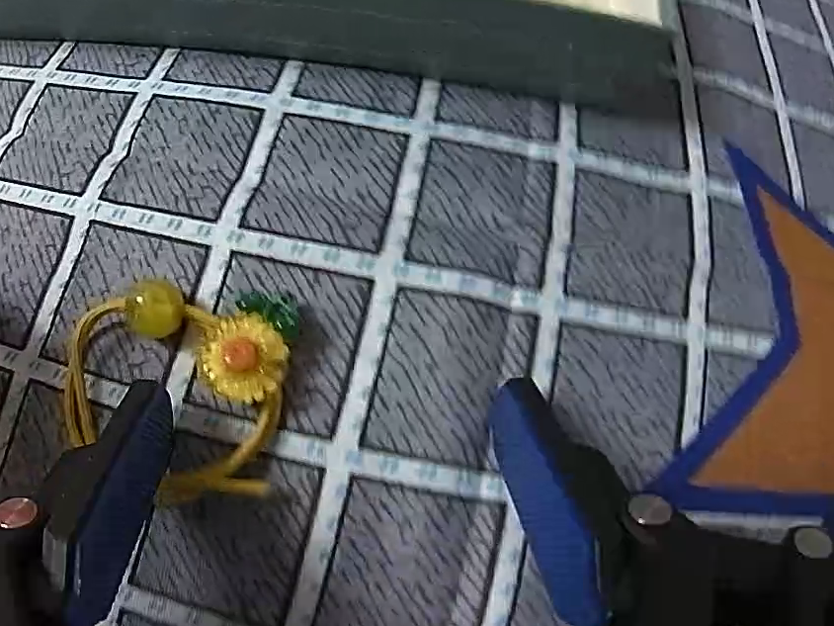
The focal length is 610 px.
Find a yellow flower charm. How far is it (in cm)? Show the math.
Location: (244, 355)
Opposite edges: (212, 327), (275, 390)
Span in the image = √((275 − 212)² + (390 − 327)²) = 89 px
Real span ≈ 1.9 cm
Distance = focal length × real span ÷ span in the image = 610 × 1.9 ÷ 89 = 13.0 cm
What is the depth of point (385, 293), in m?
0.14
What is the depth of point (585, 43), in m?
0.14
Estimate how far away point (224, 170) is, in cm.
15.5
